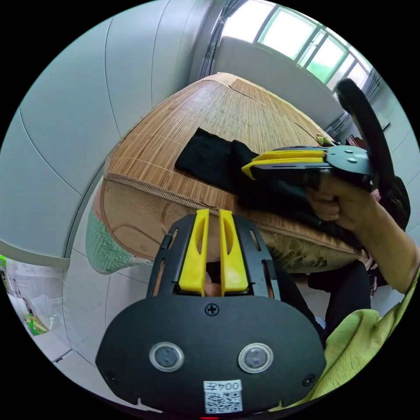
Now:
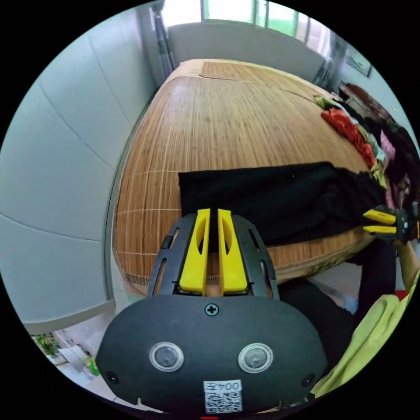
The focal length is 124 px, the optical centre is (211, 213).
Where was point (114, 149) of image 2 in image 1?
[129, 120]
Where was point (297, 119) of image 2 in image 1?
[292, 140]
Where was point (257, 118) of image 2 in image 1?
[260, 126]
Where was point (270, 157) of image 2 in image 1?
[260, 149]
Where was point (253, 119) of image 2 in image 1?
[256, 125]
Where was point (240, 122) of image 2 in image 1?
[246, 123]
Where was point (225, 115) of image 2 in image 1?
[236, 115]
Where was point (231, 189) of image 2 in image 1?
[224, 149]
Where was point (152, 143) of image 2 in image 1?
[177, 106]
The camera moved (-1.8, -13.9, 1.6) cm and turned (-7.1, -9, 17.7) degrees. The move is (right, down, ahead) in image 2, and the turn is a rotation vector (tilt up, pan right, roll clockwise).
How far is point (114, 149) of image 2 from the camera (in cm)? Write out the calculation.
Same point in image 1: (129, 120)
Lens distortion: too large to triangulate
Depth ≈ 80.4 cm
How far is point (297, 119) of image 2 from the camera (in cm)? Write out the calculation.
Same point in image 1: (292, 140)
Lens distortion: too large to triangulate
Depth ≈ 31.9 cm
